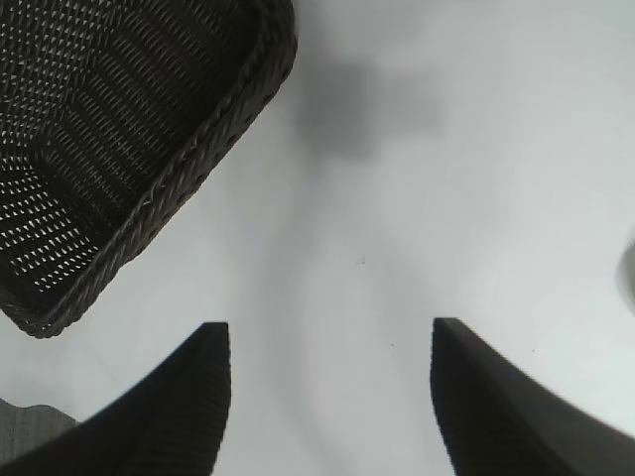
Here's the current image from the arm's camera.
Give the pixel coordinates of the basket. (150,148)
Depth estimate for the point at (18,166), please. 378 millimetres
